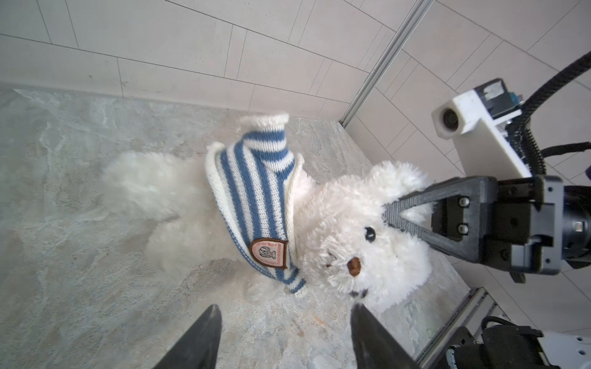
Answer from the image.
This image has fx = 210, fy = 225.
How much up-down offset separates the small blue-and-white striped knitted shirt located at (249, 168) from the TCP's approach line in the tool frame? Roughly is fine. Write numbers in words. Up: three centimetres
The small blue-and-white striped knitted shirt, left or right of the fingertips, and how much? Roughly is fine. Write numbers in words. Left: three centimetres
